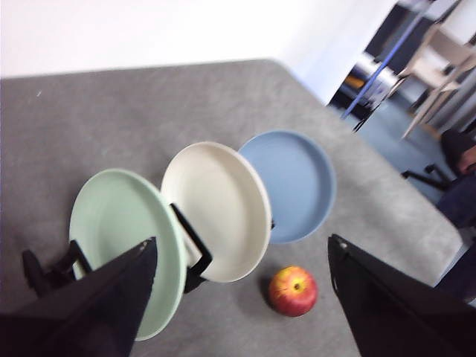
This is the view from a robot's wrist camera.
Query: Depth reading at the green plate? Report lengths in centimetres. Just the number.
Result: 42.8
Query: Measure the width of the apple from the image. Report lengths in centimetres. Just the number.
Result: 7.5
Query: What's the z-distance of the apple from the camera? Report lengths in centimetres. Just the number.
Result: 51.3
